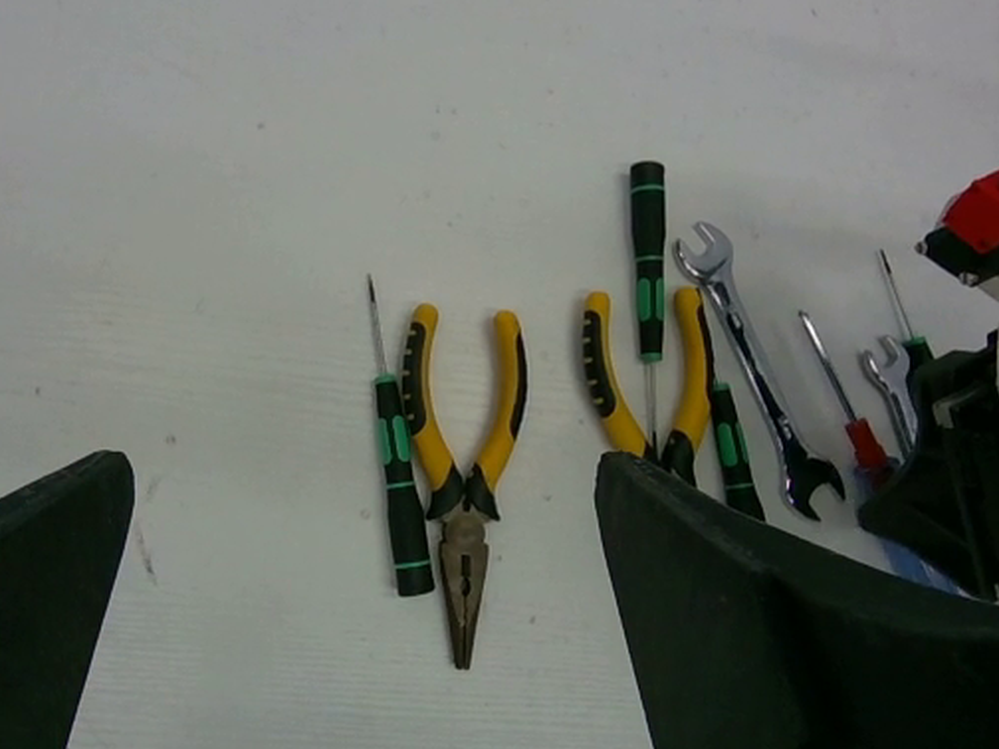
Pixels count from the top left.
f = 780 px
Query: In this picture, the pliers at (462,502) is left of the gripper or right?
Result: right
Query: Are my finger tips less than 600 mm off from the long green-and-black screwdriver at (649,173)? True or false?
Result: true
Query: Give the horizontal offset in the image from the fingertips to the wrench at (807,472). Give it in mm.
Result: right by 206 mm
